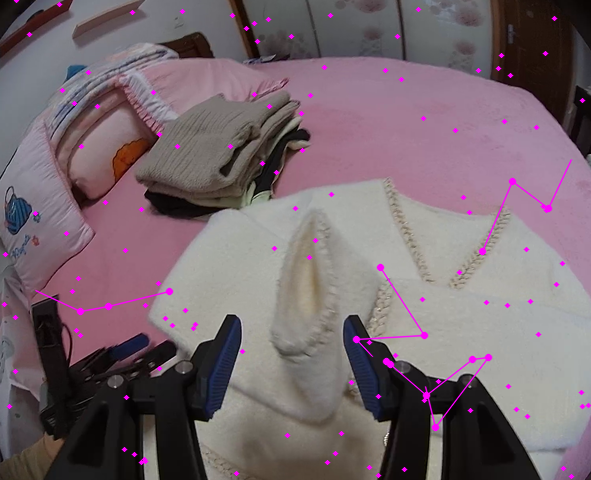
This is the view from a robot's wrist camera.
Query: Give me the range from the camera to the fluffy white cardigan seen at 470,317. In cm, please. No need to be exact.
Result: 21 cm
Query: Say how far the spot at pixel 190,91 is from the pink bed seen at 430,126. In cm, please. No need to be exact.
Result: 71 cm
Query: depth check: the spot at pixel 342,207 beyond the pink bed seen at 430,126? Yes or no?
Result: no
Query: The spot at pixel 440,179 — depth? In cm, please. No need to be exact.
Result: 35 cm
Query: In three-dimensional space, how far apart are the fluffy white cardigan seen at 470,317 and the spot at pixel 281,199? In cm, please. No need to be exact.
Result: 31 cm
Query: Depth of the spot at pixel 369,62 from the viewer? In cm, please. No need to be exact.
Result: 94 cm
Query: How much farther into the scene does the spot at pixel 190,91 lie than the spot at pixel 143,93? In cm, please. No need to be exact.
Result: 11 cm
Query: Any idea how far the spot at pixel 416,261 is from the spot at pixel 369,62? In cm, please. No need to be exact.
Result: 115 cm
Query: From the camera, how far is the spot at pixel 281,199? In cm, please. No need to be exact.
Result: 37 cm
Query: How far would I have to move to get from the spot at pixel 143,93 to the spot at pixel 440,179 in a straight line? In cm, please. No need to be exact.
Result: 80 cm
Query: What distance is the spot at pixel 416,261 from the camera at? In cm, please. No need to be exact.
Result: 27 cm
